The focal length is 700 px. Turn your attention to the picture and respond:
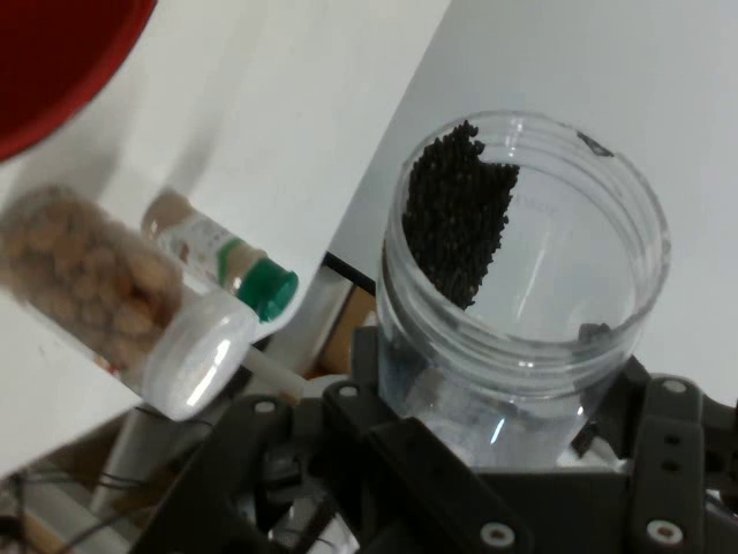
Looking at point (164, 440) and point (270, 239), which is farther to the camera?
point (164, 440)

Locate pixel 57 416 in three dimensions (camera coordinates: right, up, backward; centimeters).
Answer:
(-21.4, -9.6, -48.2)

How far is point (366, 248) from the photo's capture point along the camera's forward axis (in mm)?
1109

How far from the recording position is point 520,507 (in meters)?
0.108

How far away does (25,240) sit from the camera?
335 mm

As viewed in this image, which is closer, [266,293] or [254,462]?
[254,462]

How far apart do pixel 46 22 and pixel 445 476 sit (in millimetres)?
230

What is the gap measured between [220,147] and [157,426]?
3.694ft

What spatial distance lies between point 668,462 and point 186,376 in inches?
9.77

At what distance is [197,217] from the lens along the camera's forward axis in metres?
0.448

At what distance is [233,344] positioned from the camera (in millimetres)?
352

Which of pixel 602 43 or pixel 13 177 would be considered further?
pixel 602 43

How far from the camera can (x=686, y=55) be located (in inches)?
33.02

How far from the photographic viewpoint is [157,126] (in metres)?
0.406

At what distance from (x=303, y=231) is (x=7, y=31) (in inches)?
18.35

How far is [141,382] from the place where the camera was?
32.3 centimetres

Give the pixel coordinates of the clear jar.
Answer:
(519, 289)

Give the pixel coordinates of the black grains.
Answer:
(456, 207)

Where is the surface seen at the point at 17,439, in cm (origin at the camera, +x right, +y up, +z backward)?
(-22.7, -10.5, -45.4)

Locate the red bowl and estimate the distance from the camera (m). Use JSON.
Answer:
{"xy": [51, 64], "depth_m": 0.251}
